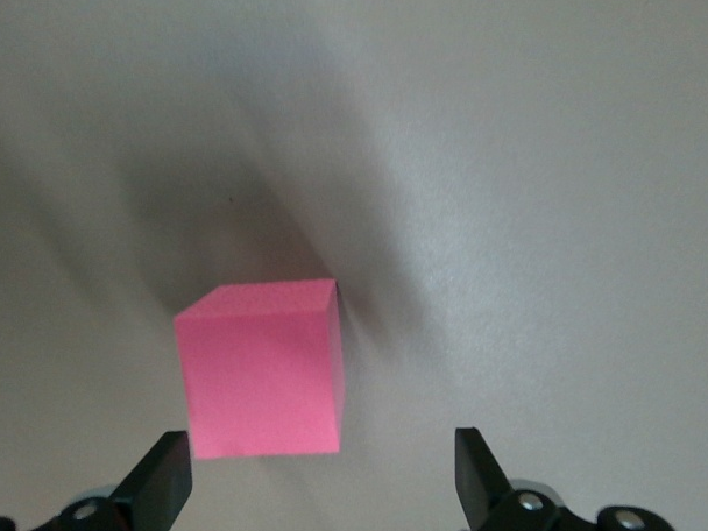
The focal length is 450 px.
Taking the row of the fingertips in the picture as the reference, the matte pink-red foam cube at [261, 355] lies above it.
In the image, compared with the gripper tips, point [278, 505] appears lower.
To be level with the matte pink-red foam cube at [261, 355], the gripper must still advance 0.9 cm.
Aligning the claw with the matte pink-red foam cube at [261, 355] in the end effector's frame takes 2.4 cm to the left and 2.7 cm up.
